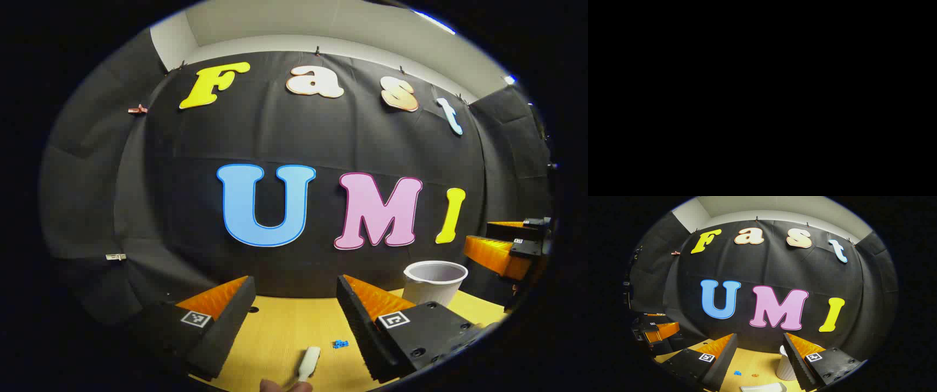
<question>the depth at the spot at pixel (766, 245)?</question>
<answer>60.1 cm.</answer>
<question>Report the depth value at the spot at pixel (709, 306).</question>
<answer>66.2 cm.</answer>
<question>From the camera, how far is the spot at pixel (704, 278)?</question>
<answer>65.8 cm.</answer>
